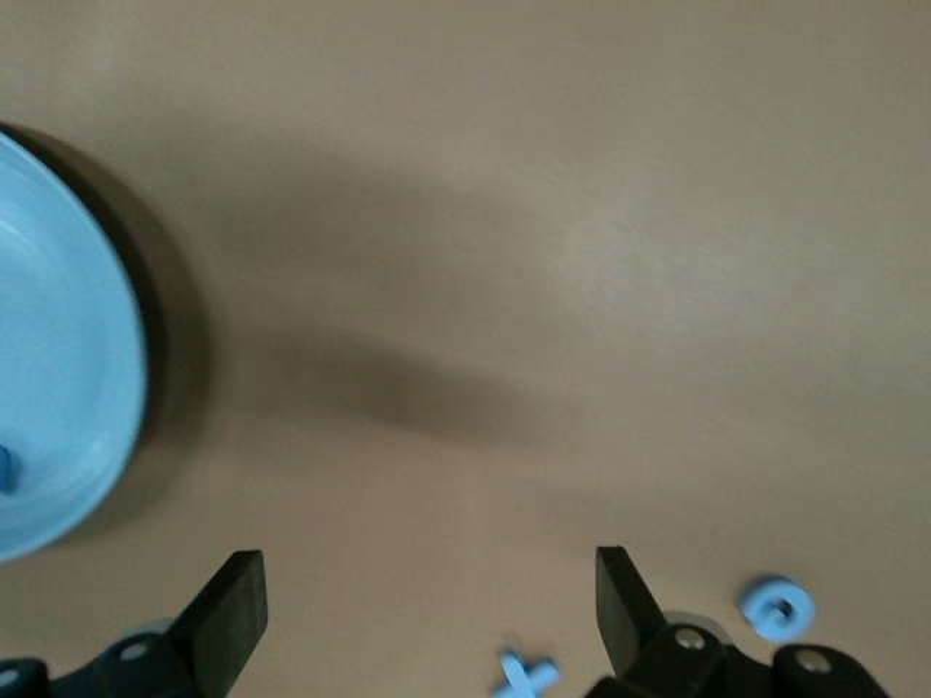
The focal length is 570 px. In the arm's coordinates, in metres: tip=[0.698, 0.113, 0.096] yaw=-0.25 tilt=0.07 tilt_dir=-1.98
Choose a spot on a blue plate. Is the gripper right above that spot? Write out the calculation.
Blue plate: at (73, 335)
Spot straight below the gripper: (445, 440)
Gap right in the picture ≈ -0.161 m
Gap up in the picture ≈ 0.054 m
Picture right, in the arm's axes = (cos(yaw), sin(yaw)) = (cos(-0.25), sin(-0.25)) = (0.969, -0.247)
Picture up, in the arm's axes = (-sin(yaw), cos(yaw)) = (0.247, 0.969)
Move = gap right × picture right + gap up × picture up = -0.161 × (0.969, -0.247) + 0.054 × (0.247, 0.969) = (-0.143, 0.092) m
Goal = tip + move = (0.698, 0.113) + (-0.143, 0.092) = (0.555, 0.205) m
Distance to move = √((-0.143)² + 0.092²) = 0.170 m
Lined up (within 0.02 m)? 0.170 ≥ 0.02, so no
